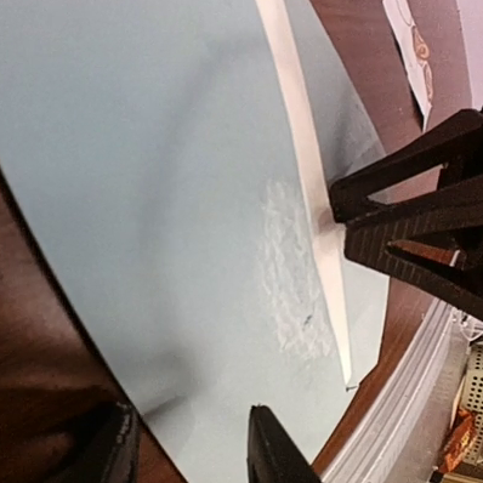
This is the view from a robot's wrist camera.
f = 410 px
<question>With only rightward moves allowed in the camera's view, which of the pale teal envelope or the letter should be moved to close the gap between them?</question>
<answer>the pale teal envelope</answer>
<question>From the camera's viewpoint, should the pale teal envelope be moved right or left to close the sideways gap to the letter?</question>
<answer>right</answer>
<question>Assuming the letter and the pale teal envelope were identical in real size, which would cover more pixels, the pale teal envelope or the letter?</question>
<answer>the pale teal envelope</answer>
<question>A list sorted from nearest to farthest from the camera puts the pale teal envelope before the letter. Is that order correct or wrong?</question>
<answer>correct</answer>
